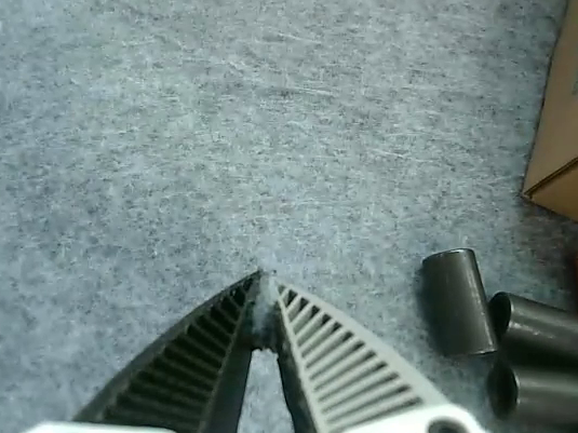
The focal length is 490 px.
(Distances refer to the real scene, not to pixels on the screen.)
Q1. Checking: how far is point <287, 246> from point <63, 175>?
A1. The distance is about 3.2 inches.

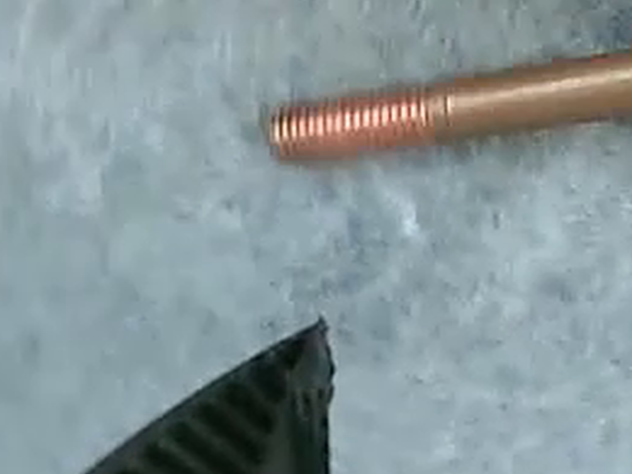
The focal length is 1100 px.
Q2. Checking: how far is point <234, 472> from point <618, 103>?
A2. The distance is about 3.4 inches.

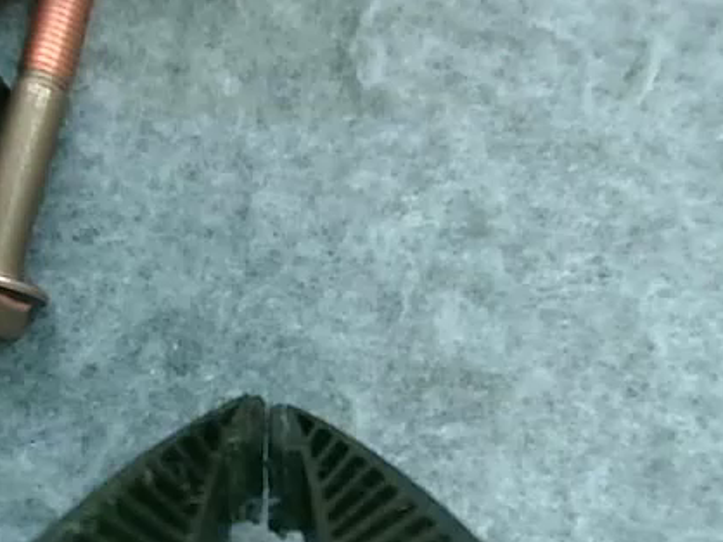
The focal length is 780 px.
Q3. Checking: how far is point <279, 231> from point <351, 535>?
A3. The distance is about 2.6 inches.

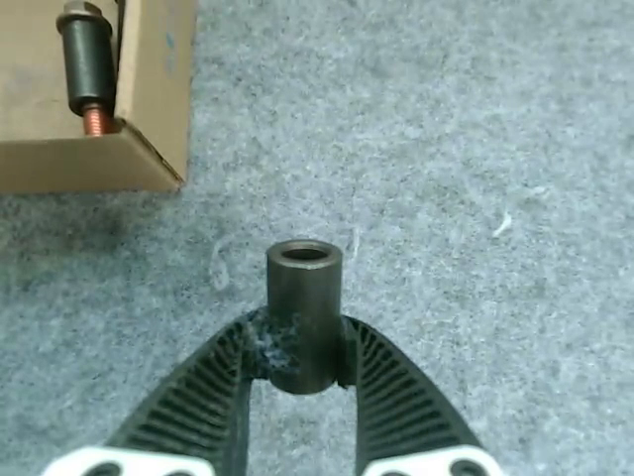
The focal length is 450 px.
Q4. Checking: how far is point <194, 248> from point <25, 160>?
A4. The distance is about 2.5 inches.

